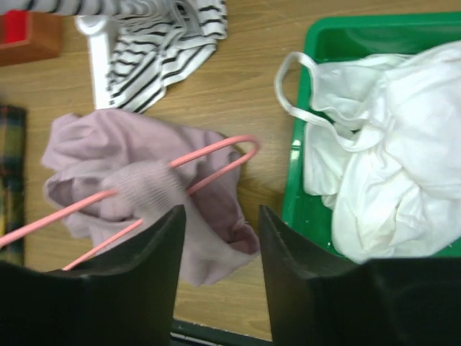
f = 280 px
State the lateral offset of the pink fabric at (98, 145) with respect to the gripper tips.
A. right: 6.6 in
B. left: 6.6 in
B. left: 6.6 in
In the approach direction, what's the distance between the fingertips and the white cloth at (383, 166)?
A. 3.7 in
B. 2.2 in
A. 3.7 in
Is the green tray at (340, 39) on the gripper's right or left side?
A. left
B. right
B. right
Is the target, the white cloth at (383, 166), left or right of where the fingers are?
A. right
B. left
A. right
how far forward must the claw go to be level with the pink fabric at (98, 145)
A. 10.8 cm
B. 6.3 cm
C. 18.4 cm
C. 18.4 cm
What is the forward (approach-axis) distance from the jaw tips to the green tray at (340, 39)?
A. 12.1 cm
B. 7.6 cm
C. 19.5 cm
C. 19.5 cm
